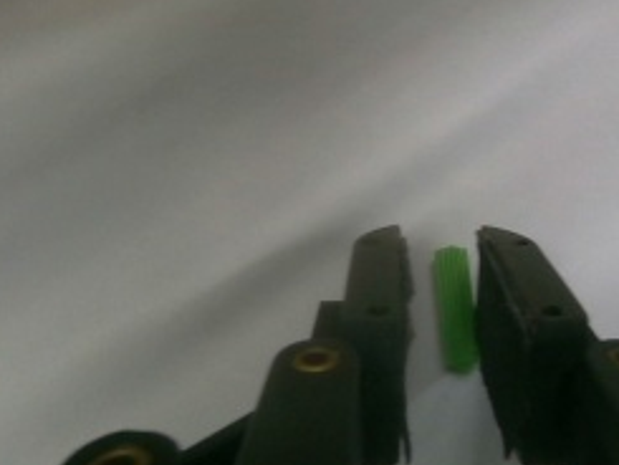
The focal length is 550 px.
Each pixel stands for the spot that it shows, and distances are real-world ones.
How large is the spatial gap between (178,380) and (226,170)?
0.045m

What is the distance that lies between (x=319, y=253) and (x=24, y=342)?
0.058 m

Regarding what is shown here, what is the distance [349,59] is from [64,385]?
9.4 cm

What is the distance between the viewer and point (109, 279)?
0.116m

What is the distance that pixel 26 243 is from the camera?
0.119 m

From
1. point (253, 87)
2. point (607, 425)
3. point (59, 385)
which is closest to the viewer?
point (607, 425)

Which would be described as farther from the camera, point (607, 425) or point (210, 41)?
point (210, 41)

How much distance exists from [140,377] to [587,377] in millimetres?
80

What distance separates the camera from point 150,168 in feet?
0.409

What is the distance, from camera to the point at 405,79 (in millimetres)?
132

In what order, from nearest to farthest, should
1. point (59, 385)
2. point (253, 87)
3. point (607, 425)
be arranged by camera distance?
point (607, 425)
point (59, 385)
point (253, 87)

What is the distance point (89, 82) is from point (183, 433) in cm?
8.1

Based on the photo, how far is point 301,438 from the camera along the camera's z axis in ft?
0.187

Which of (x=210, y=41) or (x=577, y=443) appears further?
(x=210, y=41)

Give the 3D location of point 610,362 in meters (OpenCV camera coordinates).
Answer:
(0.037, 0.016, 0.063)

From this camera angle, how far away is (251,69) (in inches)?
5.26

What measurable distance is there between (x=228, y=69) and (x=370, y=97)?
3.4cm

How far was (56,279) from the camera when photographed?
0.116m

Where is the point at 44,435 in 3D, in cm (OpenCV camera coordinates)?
(-4.7, 3.7, 10.5)

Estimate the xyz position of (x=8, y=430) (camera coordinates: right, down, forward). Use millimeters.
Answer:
(-53, 36, 106)

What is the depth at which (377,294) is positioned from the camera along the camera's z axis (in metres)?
0.078

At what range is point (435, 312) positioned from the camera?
0.326ft

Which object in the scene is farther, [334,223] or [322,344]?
[334,223]
